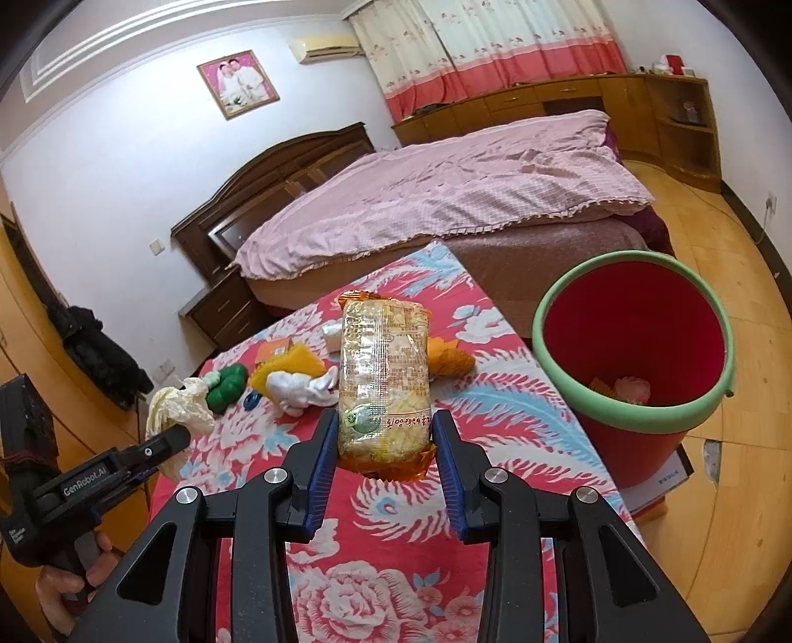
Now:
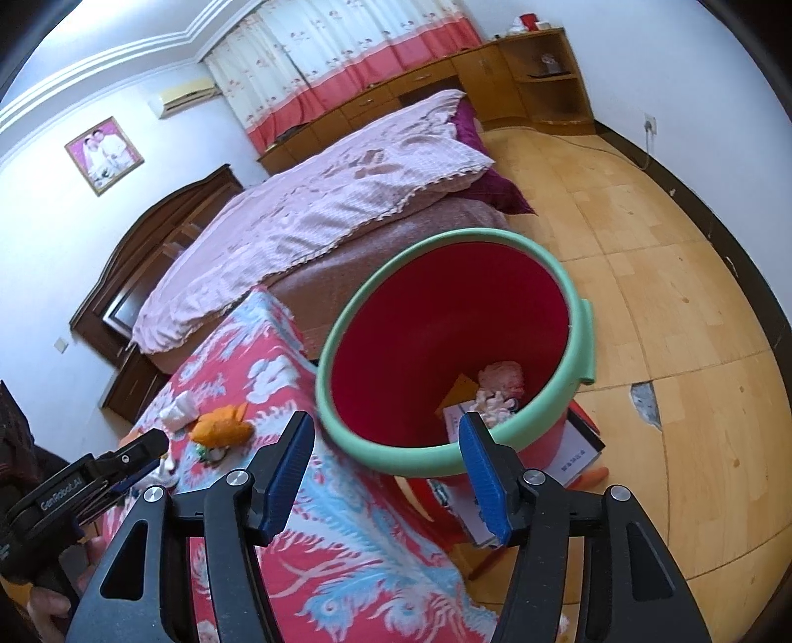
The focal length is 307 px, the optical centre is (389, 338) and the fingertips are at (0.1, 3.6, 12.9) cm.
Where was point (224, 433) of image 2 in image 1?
[454, 360]
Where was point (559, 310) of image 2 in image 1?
[713, 343]
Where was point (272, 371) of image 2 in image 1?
[490, 318]
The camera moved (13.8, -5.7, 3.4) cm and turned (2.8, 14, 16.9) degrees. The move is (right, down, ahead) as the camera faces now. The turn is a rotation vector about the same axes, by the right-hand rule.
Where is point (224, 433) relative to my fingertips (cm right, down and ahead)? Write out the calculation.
Same point in image 1: (454, 360)
Lens distortion: too large to triangulate
Depth ≈ 22.6 cm
Right of the camera ≈ -14.1 cm
Down from the camera ≈ 8.1 cm
From the fingertips = (right, down, depth) - fingertips = (-14.1, 8.1, 22.6) - (0.1, 3.6, 12.9) = (-14.2, 4.5, 9.7) cm
Between the fingers? no
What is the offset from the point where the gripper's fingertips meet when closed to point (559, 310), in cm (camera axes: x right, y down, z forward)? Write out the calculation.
Same point in image 1: (713, 343)
Lens distortion: too large to triangulate
Depth ≈ 23.7 cm
Right of the camera ≈ 14.7 cm
Down from the camera ≈ -2.4 cm
From the fingertips = (right, down, depth) - fingertips = (14.7, -2.4, 23.7) - (0.1, 3.6, 12.9) = (14.6, -6.0, 10.8) cm
Between the fingers? no
